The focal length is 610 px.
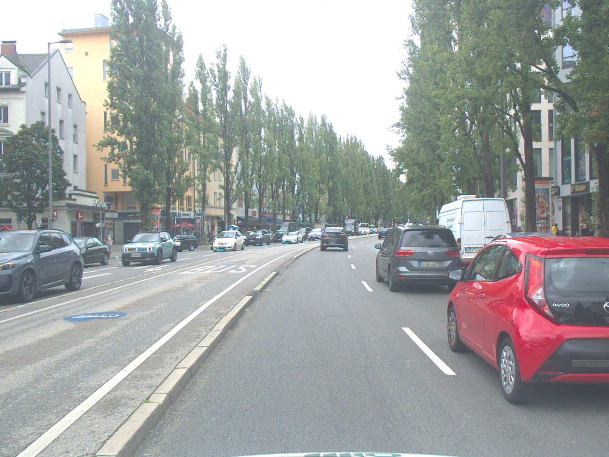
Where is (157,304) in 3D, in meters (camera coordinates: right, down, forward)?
(-2.75, 1.35, 11.57)

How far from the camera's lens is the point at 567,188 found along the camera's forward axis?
43157 millimetres

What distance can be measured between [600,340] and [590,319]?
0.18m

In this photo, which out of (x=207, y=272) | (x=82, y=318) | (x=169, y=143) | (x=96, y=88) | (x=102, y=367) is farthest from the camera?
(x=96, y=88)

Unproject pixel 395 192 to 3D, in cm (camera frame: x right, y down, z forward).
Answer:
(982, -365, 6597)

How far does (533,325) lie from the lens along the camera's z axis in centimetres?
507

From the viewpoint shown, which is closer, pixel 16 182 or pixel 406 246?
pixel 406 246

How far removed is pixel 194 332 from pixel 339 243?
33665 millimetres

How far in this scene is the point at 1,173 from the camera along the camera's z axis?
59572 mm

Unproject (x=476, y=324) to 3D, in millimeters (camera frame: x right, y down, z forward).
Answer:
(1916, 1019, 6787)

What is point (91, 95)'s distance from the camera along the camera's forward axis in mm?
75422

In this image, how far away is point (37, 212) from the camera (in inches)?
2197

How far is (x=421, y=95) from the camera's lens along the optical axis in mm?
45984

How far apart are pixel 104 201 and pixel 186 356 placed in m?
72.3

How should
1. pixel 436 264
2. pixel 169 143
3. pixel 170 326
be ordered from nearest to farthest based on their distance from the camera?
pixel 170 326
pixel 436 264
pixel 169 143

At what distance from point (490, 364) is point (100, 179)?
242 ft

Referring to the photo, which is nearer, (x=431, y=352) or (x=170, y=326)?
(x=431, y=352)

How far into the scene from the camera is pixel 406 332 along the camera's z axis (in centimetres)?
910

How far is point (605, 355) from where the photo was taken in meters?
4.91

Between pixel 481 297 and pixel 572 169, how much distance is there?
130 feet

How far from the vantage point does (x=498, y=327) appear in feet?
19.5

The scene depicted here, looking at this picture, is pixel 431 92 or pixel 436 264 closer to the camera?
pixel 436 264

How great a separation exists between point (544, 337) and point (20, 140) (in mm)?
55770
